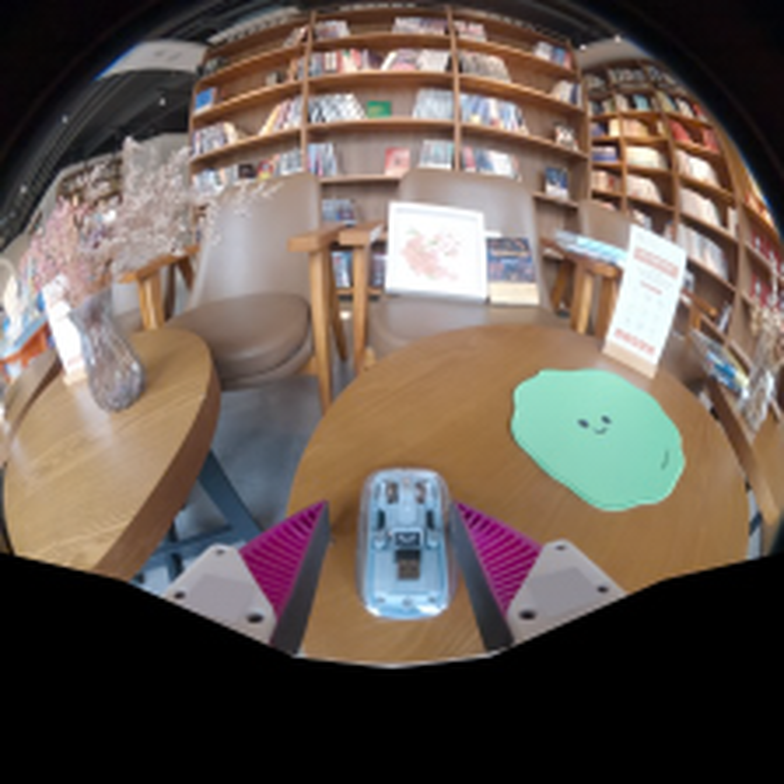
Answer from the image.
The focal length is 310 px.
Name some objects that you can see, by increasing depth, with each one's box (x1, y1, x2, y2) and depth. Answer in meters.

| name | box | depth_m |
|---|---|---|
| green mouse pad | [511, 371, 686, 511] | 0.262 |
| round wooden side table | [290, 326, 749, 665] | 0.305 |
| brown leather chair | [340, 168, 567, 374] | 0.682 |
| book | [486, 238, 539, 304] | 0.811 |
| white framed picture | [385, 203, 486, 301] | 0.815 |
| brown leather chair | [168, 172, 346, 410] | 0.826 |
| book | [546, 164, 570, 200] | 1.382 |
| book | [385, 147, 410, 175] | 1.509 |
| book | [332, 252, 354, 290] | 1.874 |

